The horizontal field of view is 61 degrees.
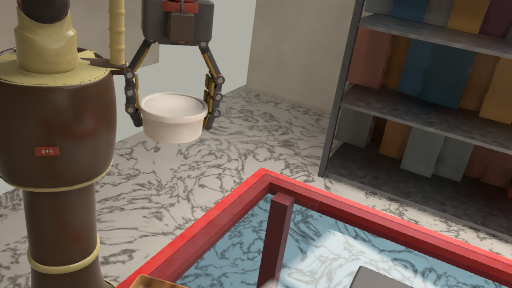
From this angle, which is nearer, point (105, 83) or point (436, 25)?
point (105, 83)

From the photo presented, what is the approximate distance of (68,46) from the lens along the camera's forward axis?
1198mm

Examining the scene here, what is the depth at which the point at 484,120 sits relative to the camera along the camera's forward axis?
324.0 centimetres

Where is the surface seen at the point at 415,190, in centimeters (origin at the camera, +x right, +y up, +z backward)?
(124.1, -36.2, -335.4)

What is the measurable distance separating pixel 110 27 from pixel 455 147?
301.8 cm

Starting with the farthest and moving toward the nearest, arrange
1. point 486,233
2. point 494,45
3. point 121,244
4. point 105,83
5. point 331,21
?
point 331,21 > point 486,233 > point 494,45 > point 121,244 > point 105,83

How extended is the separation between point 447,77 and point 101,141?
2.85m

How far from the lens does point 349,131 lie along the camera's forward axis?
12.906ft

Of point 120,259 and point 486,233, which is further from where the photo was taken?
point 486,233

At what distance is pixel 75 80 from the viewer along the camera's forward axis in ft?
3.90

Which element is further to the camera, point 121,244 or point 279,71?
point 279,71

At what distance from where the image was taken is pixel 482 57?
10.609ft

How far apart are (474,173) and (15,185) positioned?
11.499 ft

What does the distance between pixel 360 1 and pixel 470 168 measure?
1794mm

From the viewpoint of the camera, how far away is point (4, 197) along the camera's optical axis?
8.897 feet

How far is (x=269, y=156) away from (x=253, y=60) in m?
1.69

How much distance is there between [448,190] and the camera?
3422 mm

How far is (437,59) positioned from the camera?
3.31 m

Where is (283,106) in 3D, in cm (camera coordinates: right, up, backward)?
(30.8, 41.9, -482.0)

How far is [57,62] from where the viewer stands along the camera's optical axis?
1185 mm

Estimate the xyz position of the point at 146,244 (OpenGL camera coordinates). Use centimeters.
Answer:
(-63.2, -58.0, -248.7)

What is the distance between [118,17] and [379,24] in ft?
7.18

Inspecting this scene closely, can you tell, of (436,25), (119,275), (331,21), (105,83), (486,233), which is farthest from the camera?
(331,21)
